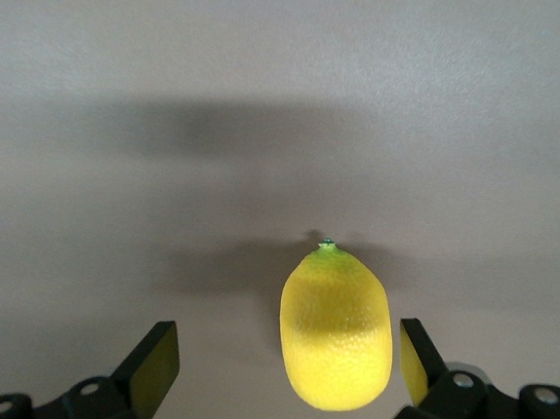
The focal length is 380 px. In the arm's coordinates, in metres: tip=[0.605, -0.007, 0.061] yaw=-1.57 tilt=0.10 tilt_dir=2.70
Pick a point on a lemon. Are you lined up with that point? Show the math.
Lemon: pixel (337, 329)
Where the gripper would land: (294, 298)
Offset right in the picture ≈ 0.021 m
Offset up in the picture ≈ -0.009 m
Picture right, in the arm's axes = (cos(yaw), sin(yaw)) = (cos(-1.57), sin(-1.57)) = (0.001, -1.000)
Picture up, in the arm's axes = (-sin(yaw), cos(yaw)) = (1.000, 0.001)
Move = offset right · picture right + offset up · picture up = 0.021 · (0.001, -1.000) + (-0.009) · (1.000, 0.001) = (-0.009, -0.021) m
Target = tip + move = (0.605, -0.007) + (-0.009, -0.021) = (0.596, -0.028) m
Distance to move = √((-0.009)² + (-0.021)²) = 0.023 m
Lined up (within 0.02 m)? 0.023 ≥ 0.02, so no
